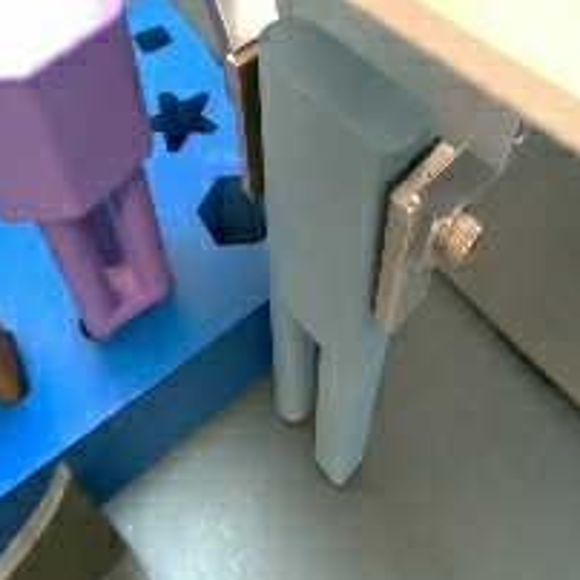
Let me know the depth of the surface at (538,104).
Close to 6.6 centimeters.
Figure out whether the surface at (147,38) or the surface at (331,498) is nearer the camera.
Should be the surface at (331,498).
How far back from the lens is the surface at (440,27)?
It's roughly 7.2 centimeters from the lens.
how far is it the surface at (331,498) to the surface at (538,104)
Roughly 18.4 centimeters in a straight line.
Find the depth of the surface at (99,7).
The surface at (99,7) sits about 13.7 centimeters away.
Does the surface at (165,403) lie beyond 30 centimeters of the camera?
No.
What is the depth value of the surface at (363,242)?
The surface at (363,242) sits about 12.2 centimeters away.
